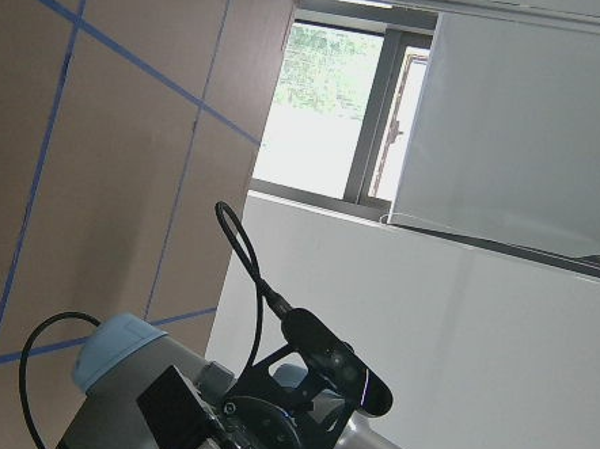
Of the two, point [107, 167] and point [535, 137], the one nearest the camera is point [107, 167].
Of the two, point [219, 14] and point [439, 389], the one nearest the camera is point [219, 14].
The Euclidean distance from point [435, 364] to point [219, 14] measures 193 centimeters.
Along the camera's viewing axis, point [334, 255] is 269 centimeters out.
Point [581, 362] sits 249 centimeters from the camera.
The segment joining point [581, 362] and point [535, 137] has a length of 90 centimeters.
